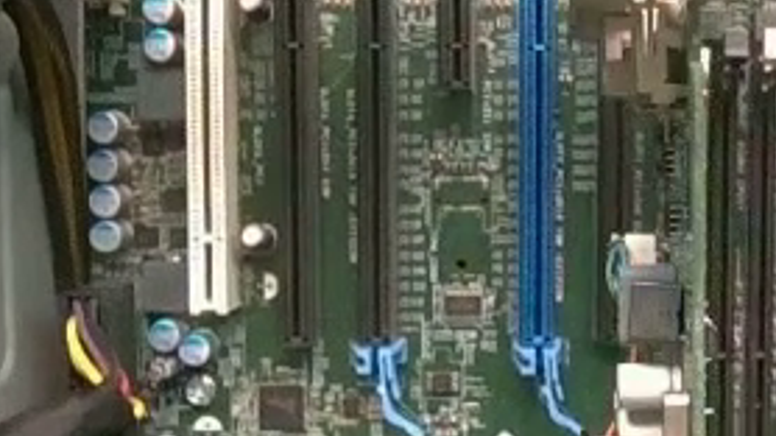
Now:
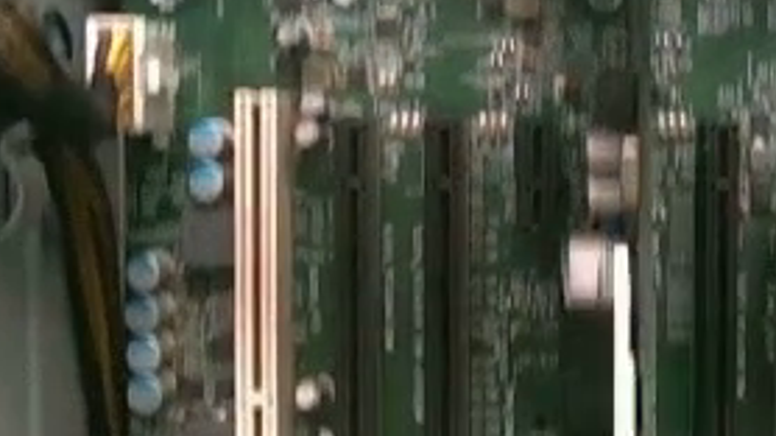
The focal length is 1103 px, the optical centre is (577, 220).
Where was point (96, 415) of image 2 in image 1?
[61, 253]
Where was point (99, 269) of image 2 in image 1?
[62, 118]
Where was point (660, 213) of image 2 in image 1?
[566, 77]
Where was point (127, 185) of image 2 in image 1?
[86, 52]
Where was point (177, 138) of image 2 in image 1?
[131, 9]
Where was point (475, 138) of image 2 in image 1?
[402, 9]
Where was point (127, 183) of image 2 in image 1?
[86, 49]
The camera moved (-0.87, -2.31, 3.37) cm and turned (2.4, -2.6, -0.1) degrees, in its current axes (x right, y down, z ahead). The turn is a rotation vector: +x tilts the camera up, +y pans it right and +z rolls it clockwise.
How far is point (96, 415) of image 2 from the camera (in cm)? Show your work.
Same point in image 1: (61, 253)
Lens distortion: small
Corrected for the turn = (61, 253) rotated by (-2.4, 2.6, 0.1) degrees = (120, 297)
Shift in y = 297 - 415 = -118 px
Pixels from centre = 297 - 220 = 77 px
Depth = (focal length * move down - pixels from centre * move ahead) / shift = (1103 * (-2.31) - 77 * 3.37) / (-118) = (-2547.93 - 259.49) / (-118) = -2807.42 / (-118) = 23.8 cm
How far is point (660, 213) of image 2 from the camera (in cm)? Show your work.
Same point in image 1: (566, 77)
Lens distortion: small
Corrected for the turn = (566, 77) rotated by (-2.4, 2.6, 0.1) degrees = (616, 124)
Shift in y = 124 - 213 = -89 px
Pixels from centre = 124 - 220 = -96 px
Depth = (focal length * move down - pixels from centre * move ahead) / shift = (1103 * (-2.31) - (-96) * 3.37) / (-89) = (-2547.93 - (-323.52)) / (-89) = -2224.41 / (-89) = 25.0 cm
